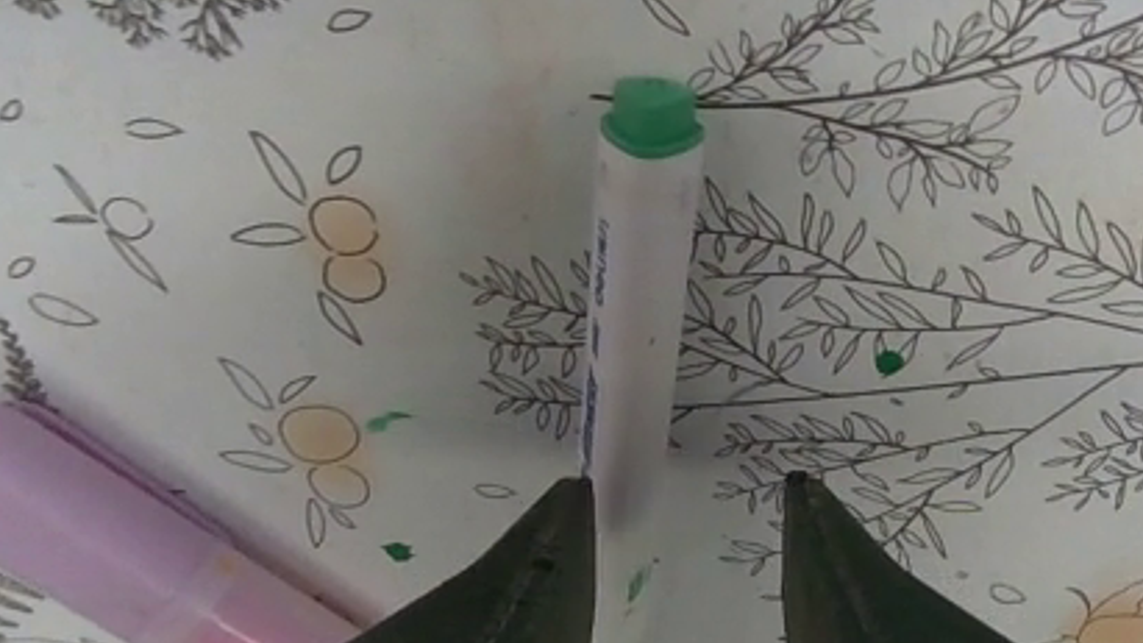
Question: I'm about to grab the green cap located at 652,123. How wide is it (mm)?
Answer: 12 millimetres

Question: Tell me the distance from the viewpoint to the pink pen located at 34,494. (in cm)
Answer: 15.8 centimetres

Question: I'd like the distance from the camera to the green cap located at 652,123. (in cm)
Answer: 13.4 centimetres

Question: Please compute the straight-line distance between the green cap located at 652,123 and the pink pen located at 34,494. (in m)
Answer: 0.106 metres

